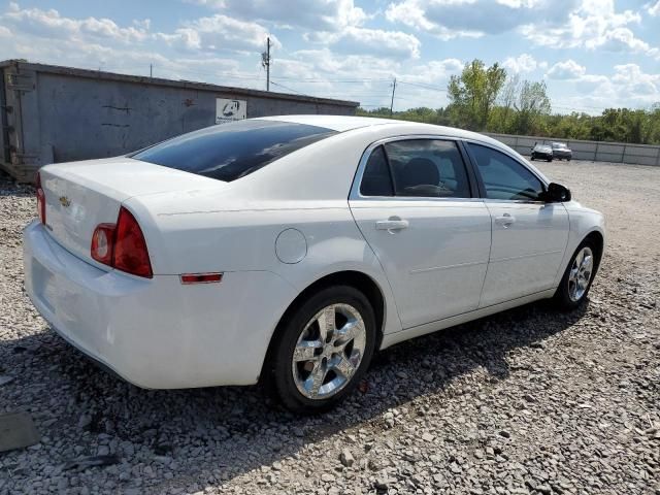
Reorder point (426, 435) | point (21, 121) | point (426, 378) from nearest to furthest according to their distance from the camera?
point (426, 435) < point (426, 378) < point (21, 121)

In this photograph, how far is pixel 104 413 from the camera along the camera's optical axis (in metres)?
2.92

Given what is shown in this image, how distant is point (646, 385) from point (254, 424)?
279 centimetres

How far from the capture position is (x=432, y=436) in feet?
9.84

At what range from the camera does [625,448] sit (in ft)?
10.1

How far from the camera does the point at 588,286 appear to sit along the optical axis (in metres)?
5.29

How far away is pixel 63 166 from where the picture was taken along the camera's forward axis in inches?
124

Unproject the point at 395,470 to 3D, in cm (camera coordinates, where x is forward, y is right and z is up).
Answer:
(268, 32, -109)

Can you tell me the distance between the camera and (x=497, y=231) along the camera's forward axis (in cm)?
382

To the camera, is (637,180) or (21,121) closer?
(21,121)

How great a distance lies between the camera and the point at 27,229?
10.8ft

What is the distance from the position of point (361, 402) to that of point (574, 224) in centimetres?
265

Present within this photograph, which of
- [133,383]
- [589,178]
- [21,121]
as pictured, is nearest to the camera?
[133,383]

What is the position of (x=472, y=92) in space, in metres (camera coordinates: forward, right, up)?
(66.75, 17.32, 18.82)

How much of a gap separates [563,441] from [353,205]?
1.76 meters

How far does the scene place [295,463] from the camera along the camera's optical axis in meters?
2.67

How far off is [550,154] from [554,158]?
5397 millimetres

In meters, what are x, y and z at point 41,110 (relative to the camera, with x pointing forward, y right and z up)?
(9.02, -4.72, 2.24)

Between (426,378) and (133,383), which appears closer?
(133,383)

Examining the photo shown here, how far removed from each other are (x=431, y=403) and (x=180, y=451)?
4.93ft

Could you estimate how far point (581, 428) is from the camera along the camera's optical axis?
3.21 m

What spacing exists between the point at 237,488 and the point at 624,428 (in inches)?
91.4
